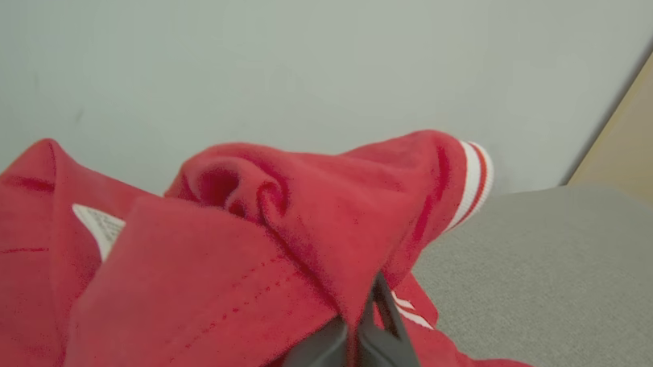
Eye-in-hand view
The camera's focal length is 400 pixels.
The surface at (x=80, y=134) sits 0.366 meters from the camera.
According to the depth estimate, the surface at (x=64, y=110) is 0.353 meters from the camera.
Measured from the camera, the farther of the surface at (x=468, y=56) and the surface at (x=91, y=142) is the surface at (x=468, y=56).
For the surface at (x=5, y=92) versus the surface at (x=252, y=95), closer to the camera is the surface at (x=5, y=92).
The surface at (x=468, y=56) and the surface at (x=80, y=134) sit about 0.467 meters from each other.
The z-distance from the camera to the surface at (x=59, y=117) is 0.353 meters.
